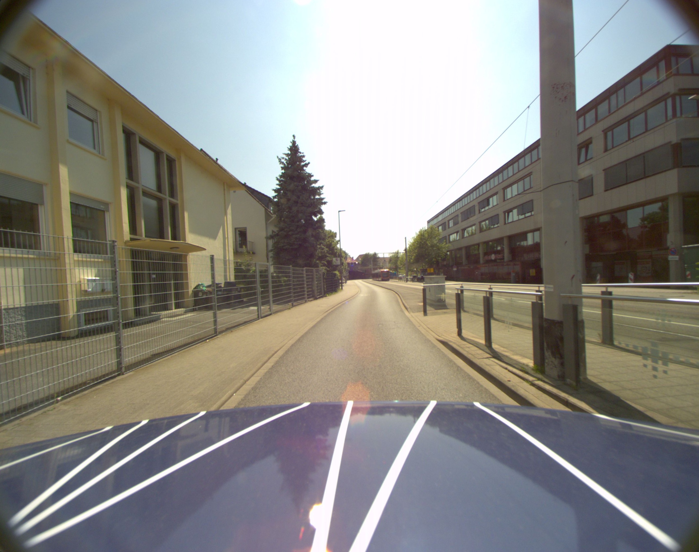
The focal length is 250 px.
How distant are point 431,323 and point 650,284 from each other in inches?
1230

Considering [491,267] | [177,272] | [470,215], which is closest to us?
[177,272]

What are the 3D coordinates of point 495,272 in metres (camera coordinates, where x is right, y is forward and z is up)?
(22.99, 38.97, 0.96)

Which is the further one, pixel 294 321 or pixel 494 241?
pixel 494 241

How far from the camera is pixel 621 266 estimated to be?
2600cm

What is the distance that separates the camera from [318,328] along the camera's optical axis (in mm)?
8094

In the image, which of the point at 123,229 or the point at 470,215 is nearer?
the point at 123,229

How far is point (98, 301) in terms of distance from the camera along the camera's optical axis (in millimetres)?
7117

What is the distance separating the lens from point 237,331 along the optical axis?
741 cm

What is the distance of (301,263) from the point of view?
18161 mm

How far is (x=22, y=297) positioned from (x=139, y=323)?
289 centimetres

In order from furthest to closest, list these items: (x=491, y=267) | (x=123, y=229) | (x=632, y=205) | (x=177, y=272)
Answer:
(x=491, y=267) > (x=632, y=205) > (x=177, y=272) > (x=123, y=229)

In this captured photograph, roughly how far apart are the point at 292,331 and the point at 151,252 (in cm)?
605

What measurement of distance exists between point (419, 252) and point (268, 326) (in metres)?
49.1

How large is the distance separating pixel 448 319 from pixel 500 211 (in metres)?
37.5

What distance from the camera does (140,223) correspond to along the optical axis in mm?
8651

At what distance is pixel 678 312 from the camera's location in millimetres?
8204

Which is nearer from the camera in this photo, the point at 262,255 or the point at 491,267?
the point at 262,255

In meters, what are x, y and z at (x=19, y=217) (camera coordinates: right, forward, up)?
(-9.84, 7.28, 1.82)

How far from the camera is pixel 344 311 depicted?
39.3 ft

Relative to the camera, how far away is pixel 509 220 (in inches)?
1445

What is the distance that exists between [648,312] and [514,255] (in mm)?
32876

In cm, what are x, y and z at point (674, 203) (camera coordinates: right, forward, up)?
(2356, 1788, 547)
